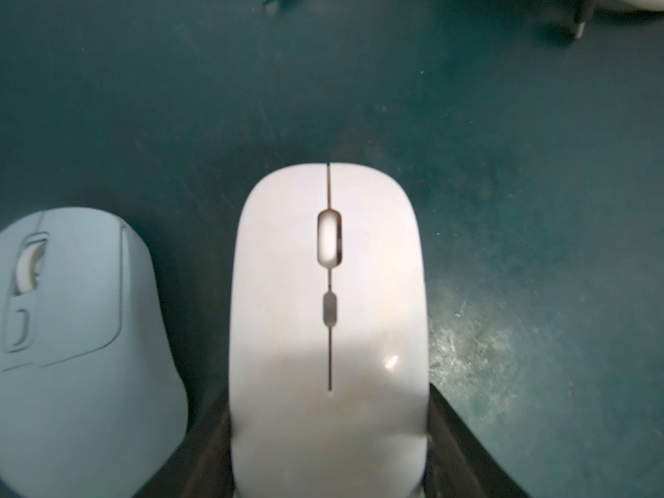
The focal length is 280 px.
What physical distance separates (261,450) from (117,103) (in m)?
0.14

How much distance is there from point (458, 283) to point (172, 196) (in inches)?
5.40

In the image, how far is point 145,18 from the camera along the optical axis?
0.12 meters

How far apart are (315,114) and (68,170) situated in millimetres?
113

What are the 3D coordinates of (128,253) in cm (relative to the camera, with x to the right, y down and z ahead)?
(-7.7, 0.1, 10.4)

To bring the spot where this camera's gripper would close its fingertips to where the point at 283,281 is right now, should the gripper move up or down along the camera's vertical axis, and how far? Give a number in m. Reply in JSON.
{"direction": "up", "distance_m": 0.040}

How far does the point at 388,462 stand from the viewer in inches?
3.02

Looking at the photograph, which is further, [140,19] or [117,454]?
[140,19]

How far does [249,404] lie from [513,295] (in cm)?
12.6

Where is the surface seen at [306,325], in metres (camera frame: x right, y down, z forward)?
(-0.007, 0.019, 0.076)

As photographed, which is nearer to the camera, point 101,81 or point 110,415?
point 110,415

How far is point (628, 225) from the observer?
0.14 meters

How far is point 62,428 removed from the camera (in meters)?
0.09

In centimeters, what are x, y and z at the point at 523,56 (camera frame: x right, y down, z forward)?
(9.5, -9.0, 13.8)

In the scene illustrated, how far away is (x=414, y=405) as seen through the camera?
0.256 ft

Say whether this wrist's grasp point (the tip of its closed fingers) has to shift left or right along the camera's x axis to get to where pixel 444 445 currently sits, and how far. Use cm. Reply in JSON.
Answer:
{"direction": "right", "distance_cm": 3.2}

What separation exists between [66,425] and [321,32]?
173mm

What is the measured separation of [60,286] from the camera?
0.306 feet

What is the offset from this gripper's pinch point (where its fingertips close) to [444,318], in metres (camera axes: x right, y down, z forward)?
(0.054, -0.018, 0.036)

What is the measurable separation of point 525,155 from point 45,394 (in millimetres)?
209

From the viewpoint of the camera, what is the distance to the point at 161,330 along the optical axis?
0.11 metres

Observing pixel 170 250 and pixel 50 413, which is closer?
pixel 50 413

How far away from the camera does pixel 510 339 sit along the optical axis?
5.29 inches

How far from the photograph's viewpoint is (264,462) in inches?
2.90

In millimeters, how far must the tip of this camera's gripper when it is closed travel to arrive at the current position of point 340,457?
22
